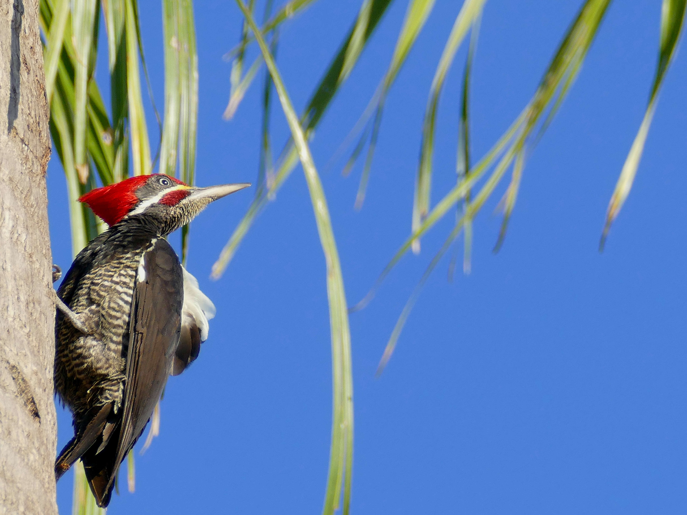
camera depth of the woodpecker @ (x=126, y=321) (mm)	1102
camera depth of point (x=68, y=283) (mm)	1131
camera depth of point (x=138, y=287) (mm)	1093
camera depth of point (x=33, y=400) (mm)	728
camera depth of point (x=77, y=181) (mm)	935
